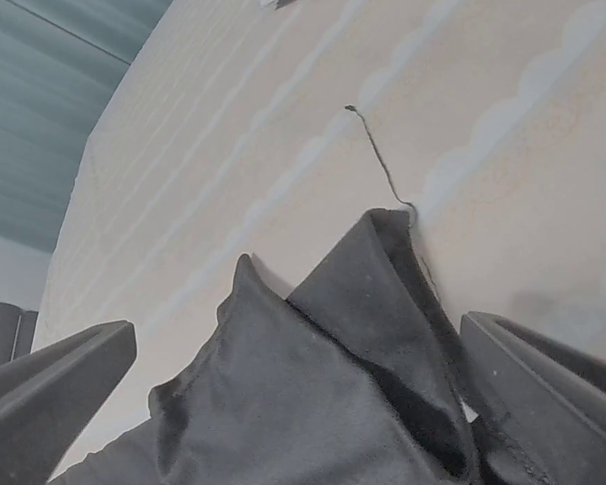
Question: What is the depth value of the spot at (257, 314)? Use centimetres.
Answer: 21.2 centimetres

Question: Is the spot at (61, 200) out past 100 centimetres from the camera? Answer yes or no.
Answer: yes

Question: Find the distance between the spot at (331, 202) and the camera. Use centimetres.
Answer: 19.4 centimetres

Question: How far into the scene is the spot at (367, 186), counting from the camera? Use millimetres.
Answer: 178 millimetres

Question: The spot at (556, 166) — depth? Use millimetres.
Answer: 113 millimetres

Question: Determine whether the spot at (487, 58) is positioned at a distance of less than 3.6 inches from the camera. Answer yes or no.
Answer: no

